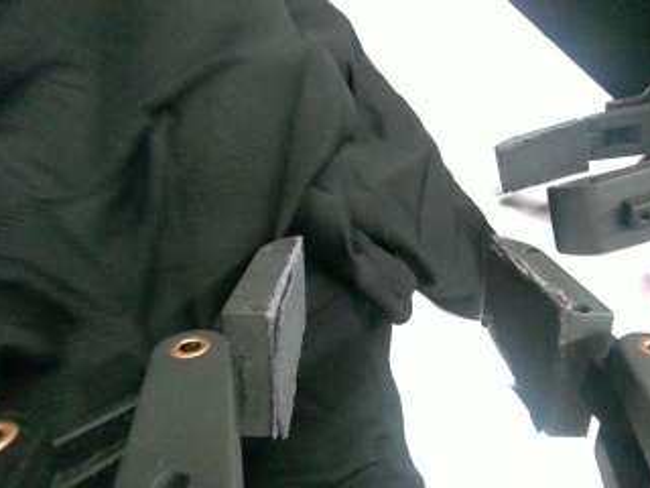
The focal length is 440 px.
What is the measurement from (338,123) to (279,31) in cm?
3.3

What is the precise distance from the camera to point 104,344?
98 mm

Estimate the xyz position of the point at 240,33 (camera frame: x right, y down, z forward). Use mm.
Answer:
(-24, -61, 129)

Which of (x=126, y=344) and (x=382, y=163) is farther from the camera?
(x=382, y=163)

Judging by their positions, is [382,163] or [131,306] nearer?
[131,306]

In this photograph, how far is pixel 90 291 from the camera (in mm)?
102

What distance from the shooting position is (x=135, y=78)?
118mm

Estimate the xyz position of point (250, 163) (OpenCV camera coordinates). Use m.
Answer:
(-0.020, -0.022, 0.122)

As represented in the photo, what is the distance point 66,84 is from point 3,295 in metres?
0.055

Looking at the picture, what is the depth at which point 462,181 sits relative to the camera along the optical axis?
0.676 feet

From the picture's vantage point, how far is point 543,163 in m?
0.194

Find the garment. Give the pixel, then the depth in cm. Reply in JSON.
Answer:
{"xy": [179, 165], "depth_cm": 11.8}

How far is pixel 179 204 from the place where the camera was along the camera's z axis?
11.9 centimetres

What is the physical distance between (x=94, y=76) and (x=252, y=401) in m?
0.096

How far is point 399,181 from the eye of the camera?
160 mm

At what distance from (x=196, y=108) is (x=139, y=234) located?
0.036 metres

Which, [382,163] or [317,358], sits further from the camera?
[382,163]

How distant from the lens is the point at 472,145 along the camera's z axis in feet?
0.737
